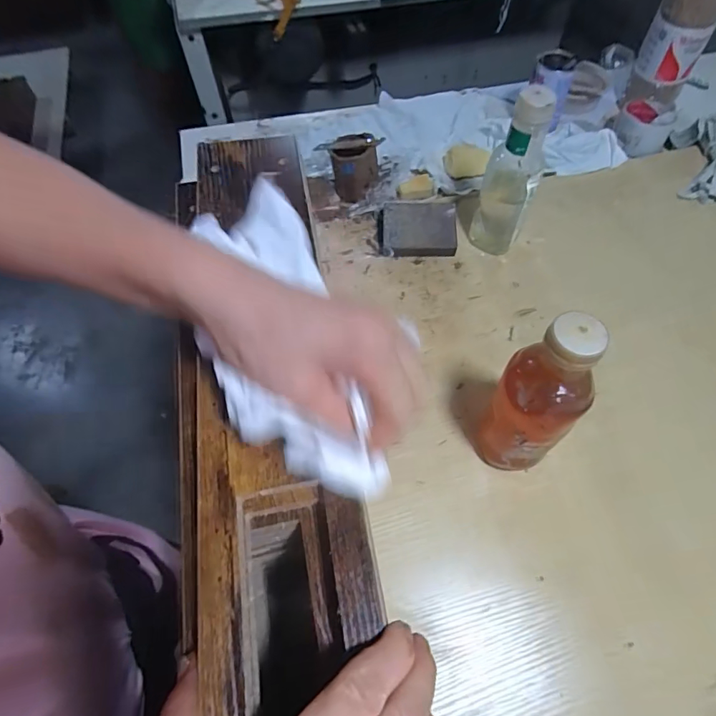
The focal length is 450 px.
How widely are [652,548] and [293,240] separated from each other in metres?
0.435

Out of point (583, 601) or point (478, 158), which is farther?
point (478, 158)

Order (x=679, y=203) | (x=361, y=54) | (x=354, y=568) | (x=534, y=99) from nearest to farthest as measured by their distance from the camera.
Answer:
1. (x=354, y=568)
2. (x=534, y=99)
3. (x=679, y=203)
4. (x=361, y=54)

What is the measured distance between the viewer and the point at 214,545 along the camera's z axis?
0.762 ft

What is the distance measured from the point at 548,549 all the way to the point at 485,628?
93mm

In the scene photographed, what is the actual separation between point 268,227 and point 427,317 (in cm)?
31.8

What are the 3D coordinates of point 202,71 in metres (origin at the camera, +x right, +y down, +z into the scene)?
(-0.382, -0.705, 1.122)

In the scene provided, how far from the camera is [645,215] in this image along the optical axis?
2.084 ft

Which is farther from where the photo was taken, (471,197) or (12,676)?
(471,197)

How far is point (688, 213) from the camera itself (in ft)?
2.098

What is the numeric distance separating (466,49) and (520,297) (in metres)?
1.277

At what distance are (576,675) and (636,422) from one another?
0.255 meters

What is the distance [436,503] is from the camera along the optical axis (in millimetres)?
452

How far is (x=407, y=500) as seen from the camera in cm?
45.4

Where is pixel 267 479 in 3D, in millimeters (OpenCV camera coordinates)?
(-49, 66, 248)

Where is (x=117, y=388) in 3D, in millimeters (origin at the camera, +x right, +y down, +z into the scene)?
(-798, 101, 1540)

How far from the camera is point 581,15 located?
1.304 metres

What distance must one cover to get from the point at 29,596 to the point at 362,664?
0.142m

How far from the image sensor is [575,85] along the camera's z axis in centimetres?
75.5

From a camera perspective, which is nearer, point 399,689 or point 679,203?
point 399,689

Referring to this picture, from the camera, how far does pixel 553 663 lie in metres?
0.381

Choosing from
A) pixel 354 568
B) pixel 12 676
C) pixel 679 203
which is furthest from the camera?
pixel 679 203

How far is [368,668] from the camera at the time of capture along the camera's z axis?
0.614 feet
